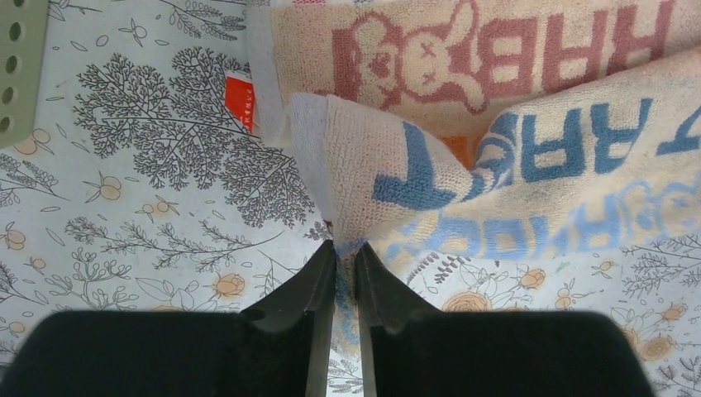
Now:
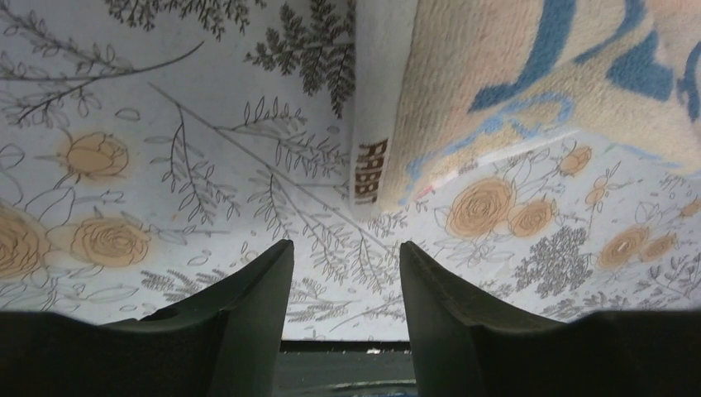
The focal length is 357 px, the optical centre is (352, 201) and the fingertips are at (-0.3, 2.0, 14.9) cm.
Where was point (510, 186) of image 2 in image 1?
[484, 297]
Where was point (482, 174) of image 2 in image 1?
[458, 289]
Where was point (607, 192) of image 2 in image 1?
[573, 300]
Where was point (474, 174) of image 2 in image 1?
[452, 289]
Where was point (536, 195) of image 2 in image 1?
[509, 303]
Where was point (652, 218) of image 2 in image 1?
[633, 321]
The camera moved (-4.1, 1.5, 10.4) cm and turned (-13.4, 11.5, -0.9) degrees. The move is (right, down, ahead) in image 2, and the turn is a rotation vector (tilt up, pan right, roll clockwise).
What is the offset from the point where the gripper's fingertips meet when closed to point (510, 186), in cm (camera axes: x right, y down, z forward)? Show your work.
Same point in image 1: (484, 297)
Lens distortion: small
Corrected for the turn = (484, 297) rotated by (13.4, -11.5, 0.9) degrees = (403, 210)
Parallax in x = 403 − 510 = -107 px
Pixels from centre = 403 − 352 = 51 px
Depth = (focal length × move right − pixels from centre × move ahead) ÷ parallax = (357 × (-4.1) − 51 × 10.4) ÷ (-107) = (-1463.7 − 530.4) ÷ (-107) = -1994.1 ÷ (-107) = 18.6 cm
Right of the camera = (x − centre x) × depth ÷ focal length = (510 − 352) × 18.6 ÷ 357 = 8.2 cm
Down from the camera = (y − centre y) × depth ÷ focal length = (186 − 201) × 18.6 ÷ 357 = -0.8 cm
From the fingertips = (right, down, depth) − fingertips = (8.2, -0.8, 18.6) − (-0.3, 2.0, 14.9) = (8.5, -2.8, 3.7) cm
Between the fingers? no
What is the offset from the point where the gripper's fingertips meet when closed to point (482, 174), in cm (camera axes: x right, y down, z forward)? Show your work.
Same point in image 1: (458, 289)
Lens distortion: small
Corrected for the turn = (458, 289) rotated by (13.4, -11.5, 0.9) degrees = (381, 203)
Parallax in x = 381 − 482 = -101 px
Pixels from centre = 381 − 352 = 29 px
Depth = (focal length × move right − pixels from centre × move ahead) ÷ parallax = (357 × (-4.1) − 29 × 10.4) ÷ (-101) = (-1463.7 − 301.6) ÷ (-101) = -1765.3 ÷ (-101) = 17.5 cm
Right of the camera = (x − centre x) × depth ÷ focal length = (482 − 352) × 17.5 ÷ 357 = 6.4 cm
Down from the camera = (y − centre y) × depth ÷ focal length = (174 − 201) × 17.5 ÷ 357 = -1.3 cm
From the fingertips = (right, down, depth) − fingertips = (6.4, -1.3, 17.5) − (-0.3, 2.0, 14.9) = (6.7, -3.3, 2.6) cm
Between the fingers? no
